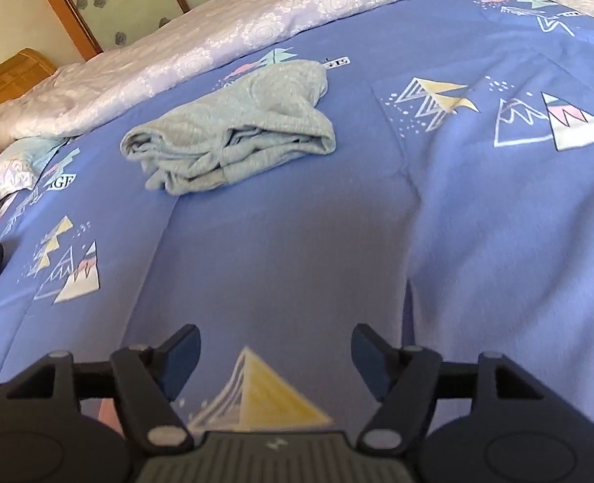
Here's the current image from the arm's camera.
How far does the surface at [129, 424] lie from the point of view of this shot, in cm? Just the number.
5.8
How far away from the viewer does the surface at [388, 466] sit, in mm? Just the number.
48
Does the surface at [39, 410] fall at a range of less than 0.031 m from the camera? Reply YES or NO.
NO
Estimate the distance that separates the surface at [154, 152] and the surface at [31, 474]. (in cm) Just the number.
35.5
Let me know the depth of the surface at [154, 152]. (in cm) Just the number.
35.1
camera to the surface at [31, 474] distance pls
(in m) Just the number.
0.038
